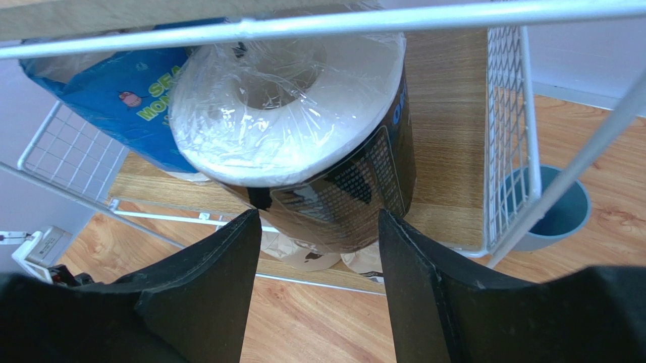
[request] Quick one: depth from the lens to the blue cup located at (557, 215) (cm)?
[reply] Depth: 34.5 centimeters.
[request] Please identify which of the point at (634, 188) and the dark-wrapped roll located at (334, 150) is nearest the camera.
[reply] The closer one is the dark-wrapped roll located at (334, 150).
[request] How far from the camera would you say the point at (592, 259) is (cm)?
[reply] Approximately 37.0 centimeters.
